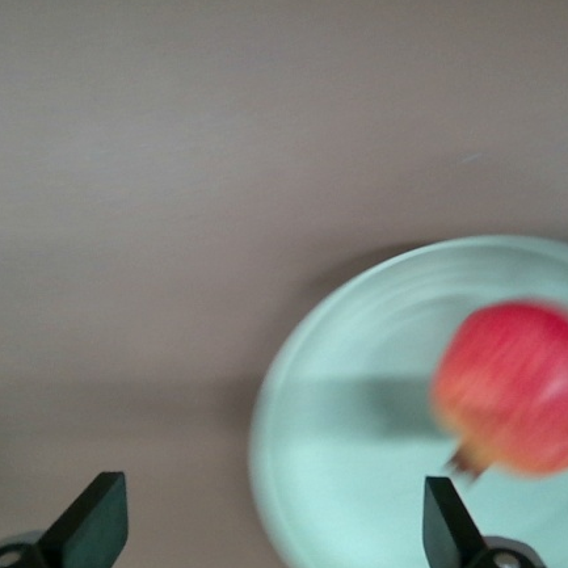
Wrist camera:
### how far to the pomegranate from the fingertips
Answer in cm. Roughly is fine. Number only.
11

### From the wrist cam's point of view, where is the green plate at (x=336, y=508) relative to the gripper's aim, horizontally and vertically in cm? Roughly is fine.
right: 3, down: 7

### if the hand moves 27 centimetres straight ahead, does it still fall short of the green plate
(yes/no)
no

